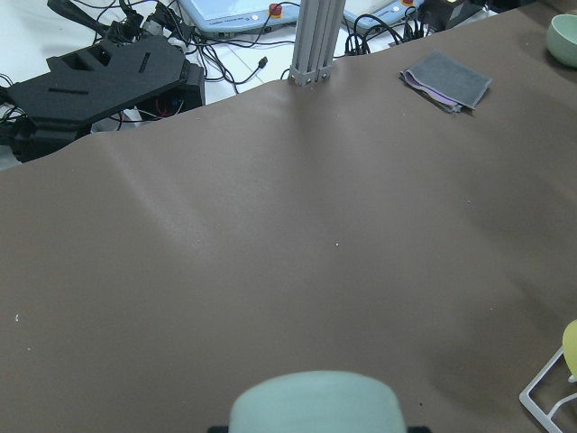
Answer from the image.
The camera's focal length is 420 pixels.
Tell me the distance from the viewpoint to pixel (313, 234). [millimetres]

approx. 506 mm

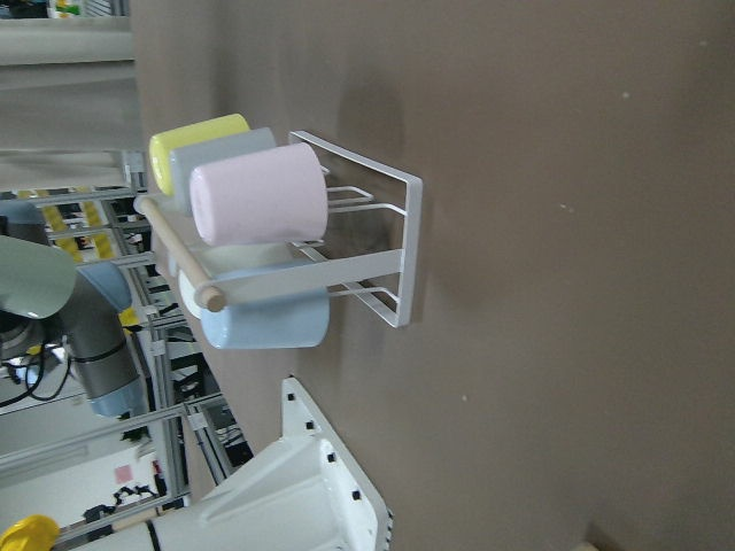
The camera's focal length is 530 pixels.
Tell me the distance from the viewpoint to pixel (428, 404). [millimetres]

approx. 414 mm

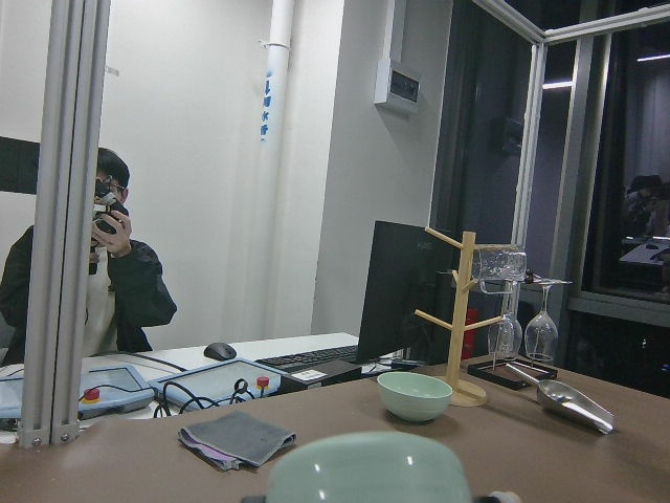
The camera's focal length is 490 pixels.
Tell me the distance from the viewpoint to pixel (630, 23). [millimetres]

approx. 1223 mm

